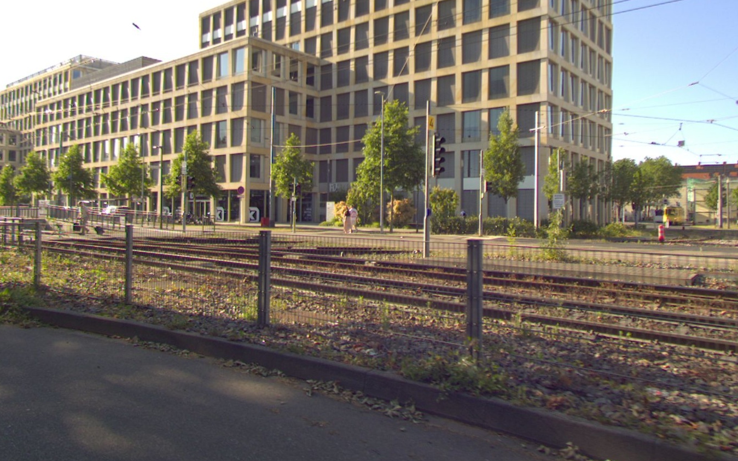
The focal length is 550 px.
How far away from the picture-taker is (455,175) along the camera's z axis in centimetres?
5293

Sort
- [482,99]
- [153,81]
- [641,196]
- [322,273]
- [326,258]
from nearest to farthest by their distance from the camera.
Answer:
[322,273] → [326,258] → [482,99] → [641,196] → [153,81]

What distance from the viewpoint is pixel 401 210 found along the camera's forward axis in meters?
44.2

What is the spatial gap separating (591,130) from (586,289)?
5400 cm

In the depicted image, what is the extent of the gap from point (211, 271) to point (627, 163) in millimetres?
48399

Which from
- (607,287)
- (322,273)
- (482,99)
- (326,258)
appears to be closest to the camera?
(607,287)

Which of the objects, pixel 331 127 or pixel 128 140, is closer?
pixel 331 127

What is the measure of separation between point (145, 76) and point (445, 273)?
67126 millimetres

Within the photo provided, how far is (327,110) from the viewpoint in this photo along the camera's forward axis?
63.5 meters

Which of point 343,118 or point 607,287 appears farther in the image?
point 343,118

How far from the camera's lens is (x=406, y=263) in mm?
14205

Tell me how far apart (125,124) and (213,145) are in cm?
2094

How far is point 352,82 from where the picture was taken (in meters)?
60.7

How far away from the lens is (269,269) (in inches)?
502

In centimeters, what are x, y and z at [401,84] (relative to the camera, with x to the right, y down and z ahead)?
(342, -1489, 5662)

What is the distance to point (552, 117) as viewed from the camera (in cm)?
4946

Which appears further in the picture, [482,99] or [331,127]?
[331,127]

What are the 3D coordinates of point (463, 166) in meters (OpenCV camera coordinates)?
(8.98, -6.01, 52.70)

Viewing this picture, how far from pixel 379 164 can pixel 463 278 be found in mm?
23995

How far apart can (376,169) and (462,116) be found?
20.5 m

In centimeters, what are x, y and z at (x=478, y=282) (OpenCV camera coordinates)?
(218, 100, 1112)

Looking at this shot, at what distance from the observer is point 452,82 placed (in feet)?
175

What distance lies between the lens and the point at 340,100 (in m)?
62.2
